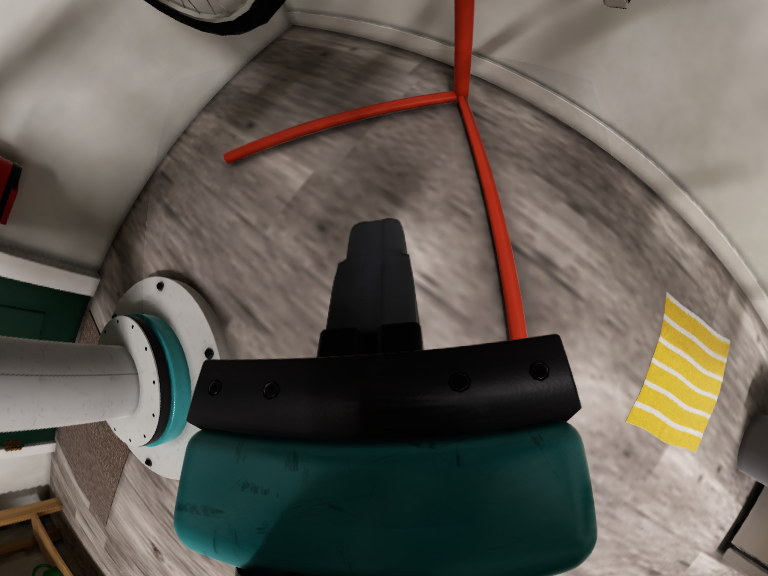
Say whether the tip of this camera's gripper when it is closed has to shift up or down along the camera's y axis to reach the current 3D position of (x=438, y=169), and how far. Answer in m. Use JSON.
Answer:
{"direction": "up", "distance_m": 0.239}

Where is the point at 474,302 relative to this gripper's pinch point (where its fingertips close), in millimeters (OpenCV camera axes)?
(170, 41, 428)

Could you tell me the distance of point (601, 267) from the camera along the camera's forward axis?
0.52 meters

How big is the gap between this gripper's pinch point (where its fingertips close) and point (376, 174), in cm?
55.6

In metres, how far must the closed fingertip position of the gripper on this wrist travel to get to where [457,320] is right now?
0.46

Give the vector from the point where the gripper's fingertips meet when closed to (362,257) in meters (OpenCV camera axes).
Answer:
(-0.007, 0.004, -0.029)

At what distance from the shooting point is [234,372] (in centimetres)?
7.1

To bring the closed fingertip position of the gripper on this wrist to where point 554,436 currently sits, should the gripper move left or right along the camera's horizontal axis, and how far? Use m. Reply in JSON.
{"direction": "right", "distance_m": 0.033}

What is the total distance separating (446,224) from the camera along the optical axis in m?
0.59

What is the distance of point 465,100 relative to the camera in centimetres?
59.7

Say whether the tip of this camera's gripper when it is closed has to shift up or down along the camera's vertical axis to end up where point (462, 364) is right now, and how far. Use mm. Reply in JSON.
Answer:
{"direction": "down", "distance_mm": 31}

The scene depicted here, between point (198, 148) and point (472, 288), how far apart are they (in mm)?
877

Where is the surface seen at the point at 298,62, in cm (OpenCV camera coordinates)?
(-26.8, -70.7, 75.5)

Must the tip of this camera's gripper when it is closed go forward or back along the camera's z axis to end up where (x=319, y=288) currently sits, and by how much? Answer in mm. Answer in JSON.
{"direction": "forward", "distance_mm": 481}

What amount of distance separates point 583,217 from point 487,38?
465 millimetres

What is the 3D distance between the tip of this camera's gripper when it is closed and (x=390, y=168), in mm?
559

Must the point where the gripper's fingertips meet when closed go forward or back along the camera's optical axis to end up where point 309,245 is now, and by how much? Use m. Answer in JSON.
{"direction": "forward", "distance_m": 0.501}

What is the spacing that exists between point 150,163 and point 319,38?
700 mm

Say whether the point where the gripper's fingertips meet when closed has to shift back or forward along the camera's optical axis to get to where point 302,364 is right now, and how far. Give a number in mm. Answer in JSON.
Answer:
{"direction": "back", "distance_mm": 60}

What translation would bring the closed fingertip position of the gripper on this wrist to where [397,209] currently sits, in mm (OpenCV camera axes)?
(28, -146, 483)
